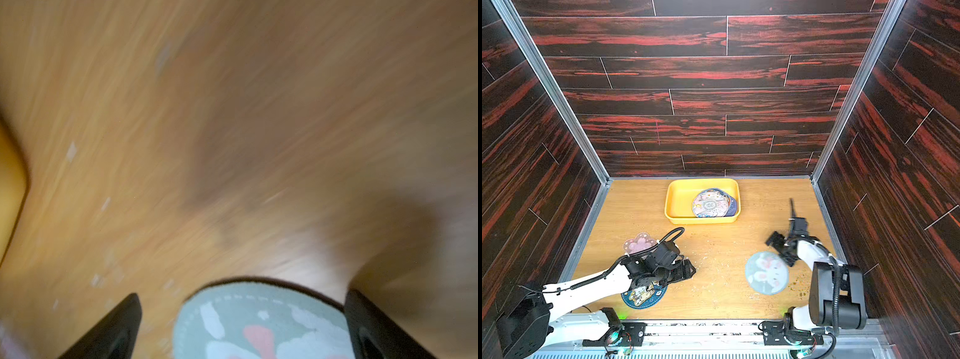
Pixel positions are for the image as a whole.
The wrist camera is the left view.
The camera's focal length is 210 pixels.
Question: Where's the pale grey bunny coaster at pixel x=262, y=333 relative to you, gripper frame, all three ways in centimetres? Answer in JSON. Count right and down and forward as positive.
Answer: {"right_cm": 1.5, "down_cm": 3.6, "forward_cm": 1.0}

